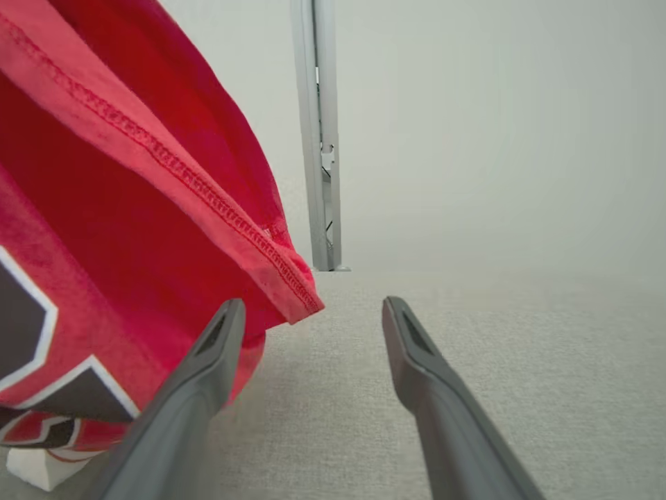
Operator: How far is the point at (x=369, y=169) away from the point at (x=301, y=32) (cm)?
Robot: about 27.2 centimetres
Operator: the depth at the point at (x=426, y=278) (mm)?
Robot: about 443 millimetres
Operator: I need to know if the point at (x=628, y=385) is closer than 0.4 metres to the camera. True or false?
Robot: true
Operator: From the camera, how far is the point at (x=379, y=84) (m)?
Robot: about 0.657 metres
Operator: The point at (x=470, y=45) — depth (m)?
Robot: about 0.626 metres
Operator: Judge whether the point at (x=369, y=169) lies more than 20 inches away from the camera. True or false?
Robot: true
